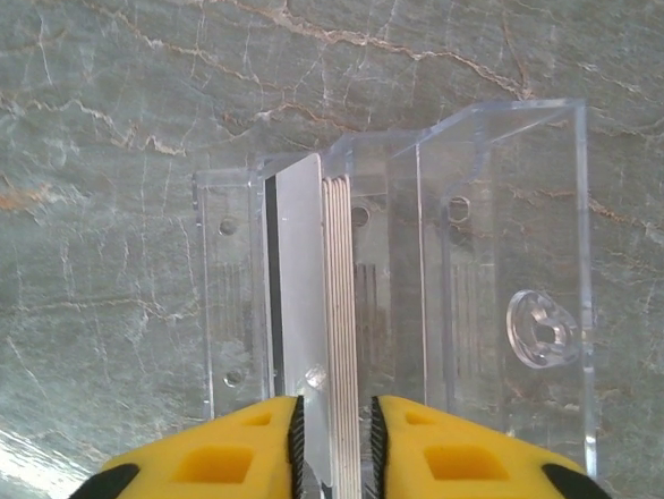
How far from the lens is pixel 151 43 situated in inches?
7.12

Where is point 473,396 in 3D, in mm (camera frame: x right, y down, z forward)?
(61, 63, 189)

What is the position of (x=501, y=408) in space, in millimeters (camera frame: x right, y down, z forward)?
(73, 69, 190)

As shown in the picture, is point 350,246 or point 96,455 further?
point 96,455

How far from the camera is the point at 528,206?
7.46 inches

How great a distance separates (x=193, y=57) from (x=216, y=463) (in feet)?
0.534

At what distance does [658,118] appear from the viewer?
0.192 metres

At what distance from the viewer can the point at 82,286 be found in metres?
0.181

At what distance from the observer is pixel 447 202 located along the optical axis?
188 millimetres

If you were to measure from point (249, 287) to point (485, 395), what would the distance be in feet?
0.363

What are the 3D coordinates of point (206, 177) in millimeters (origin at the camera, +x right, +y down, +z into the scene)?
(-51, -30, 182)

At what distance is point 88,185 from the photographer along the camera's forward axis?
0.591 feet

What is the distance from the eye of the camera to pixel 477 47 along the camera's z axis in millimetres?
188

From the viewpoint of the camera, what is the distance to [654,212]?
0.632 ft

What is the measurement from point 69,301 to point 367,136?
14.0 centimetres

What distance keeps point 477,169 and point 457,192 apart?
13 millimetres

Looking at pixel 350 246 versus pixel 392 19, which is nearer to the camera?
pixel 350 246

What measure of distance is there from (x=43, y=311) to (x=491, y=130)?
201 mm

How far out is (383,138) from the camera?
186 mm

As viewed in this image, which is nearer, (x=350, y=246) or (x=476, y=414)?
(x=350, y=246)

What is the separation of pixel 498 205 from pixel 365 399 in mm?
100
